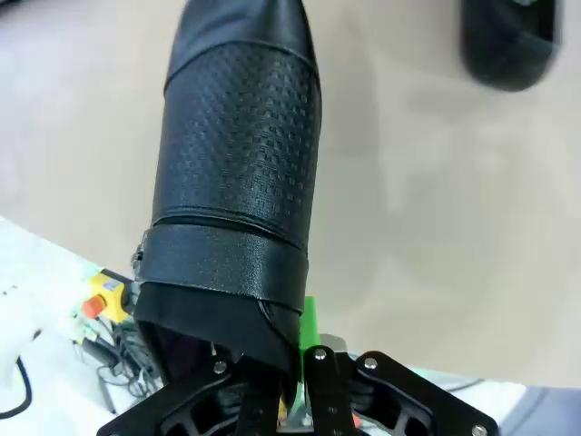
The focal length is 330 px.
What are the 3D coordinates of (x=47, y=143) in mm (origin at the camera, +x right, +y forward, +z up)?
(-346, 367, 113)

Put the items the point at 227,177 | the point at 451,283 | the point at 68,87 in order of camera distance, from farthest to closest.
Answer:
the point at 68,87 → the point at 451,283 → the point at 227,177

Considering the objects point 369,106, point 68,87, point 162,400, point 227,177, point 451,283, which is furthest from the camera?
point 68,87

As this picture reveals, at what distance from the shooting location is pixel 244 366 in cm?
9.5

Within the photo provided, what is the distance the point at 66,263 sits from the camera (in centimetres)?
60.7

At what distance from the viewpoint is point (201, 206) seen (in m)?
0.10

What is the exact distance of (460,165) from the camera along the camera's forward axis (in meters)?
0.24

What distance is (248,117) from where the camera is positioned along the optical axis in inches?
4.03

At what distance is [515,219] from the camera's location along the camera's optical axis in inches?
9.34

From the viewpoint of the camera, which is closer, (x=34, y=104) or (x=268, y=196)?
(x=268, y=196)

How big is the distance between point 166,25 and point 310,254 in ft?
0.88

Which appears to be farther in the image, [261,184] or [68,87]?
[68,87]

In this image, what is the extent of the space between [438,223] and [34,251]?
79.7cm

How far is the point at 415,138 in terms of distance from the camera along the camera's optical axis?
0.804 ft

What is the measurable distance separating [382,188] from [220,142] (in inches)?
7.52

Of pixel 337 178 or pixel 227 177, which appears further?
pixel 337 178

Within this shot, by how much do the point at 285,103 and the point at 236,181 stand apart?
33 mm

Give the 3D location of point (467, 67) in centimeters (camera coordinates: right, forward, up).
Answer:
(13.9, 21.4, 12.3)

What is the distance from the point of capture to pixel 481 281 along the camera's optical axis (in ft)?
0.86

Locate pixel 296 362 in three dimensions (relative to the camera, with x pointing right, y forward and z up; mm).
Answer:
(2, 102, -46)

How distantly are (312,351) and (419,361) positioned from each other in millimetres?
259

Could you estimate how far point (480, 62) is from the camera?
20.8 centimetres

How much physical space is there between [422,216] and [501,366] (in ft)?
0.65
